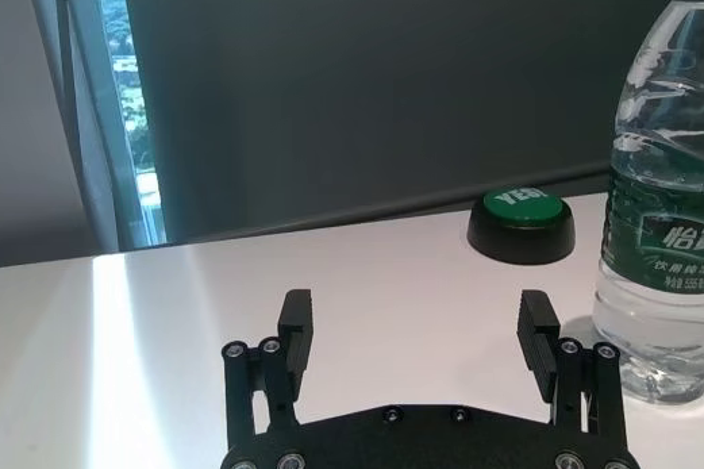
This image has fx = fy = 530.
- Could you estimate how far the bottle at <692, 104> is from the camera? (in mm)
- approx. 234 millimeters
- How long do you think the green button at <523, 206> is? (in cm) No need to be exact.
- approx. 6 centimeters
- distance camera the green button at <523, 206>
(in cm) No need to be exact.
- approx. 42 centimeters
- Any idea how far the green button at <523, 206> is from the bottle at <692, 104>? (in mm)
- approx. 199 millimeters
